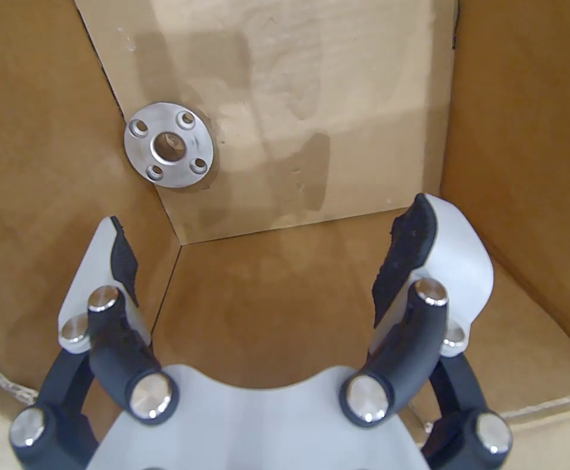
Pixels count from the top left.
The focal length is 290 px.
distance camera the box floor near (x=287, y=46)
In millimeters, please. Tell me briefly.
From where the picture was taken, the box floor near (x=287, y=46) is about 158mm away.
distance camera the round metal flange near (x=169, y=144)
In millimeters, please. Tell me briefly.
From where the picture was taken, the round metal flange near (x=169, y=144) is about 169mm away.
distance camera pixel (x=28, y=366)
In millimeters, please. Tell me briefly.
From where the picture was taken, pixel (x=28, y=366) is about 96mm away.
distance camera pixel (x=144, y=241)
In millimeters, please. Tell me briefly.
From where the picture was taken, pixel (x=144, y=241) is about 185mm away.
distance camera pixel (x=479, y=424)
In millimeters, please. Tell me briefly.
From where the picture was taken, pixel (x=479, y=424) is about 65mm away.
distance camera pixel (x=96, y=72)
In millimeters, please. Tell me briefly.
From where the picture was taken, pixel (x=96, y=72) is about 150mm away.
